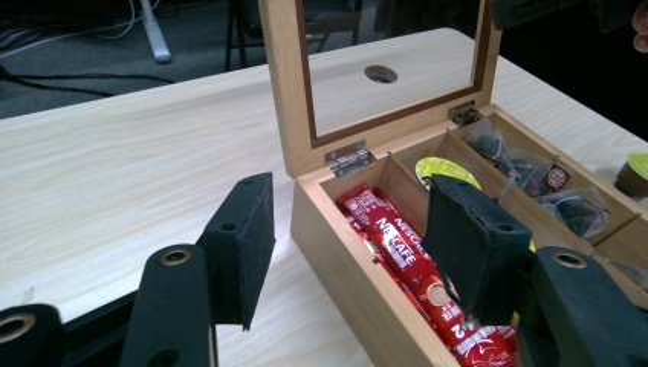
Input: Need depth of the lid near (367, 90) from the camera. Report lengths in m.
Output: About 0.25m from the camera.
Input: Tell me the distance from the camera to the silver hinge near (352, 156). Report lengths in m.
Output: 0.26m from the camera.
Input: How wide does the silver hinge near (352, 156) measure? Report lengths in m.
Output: Around 0.02m across.
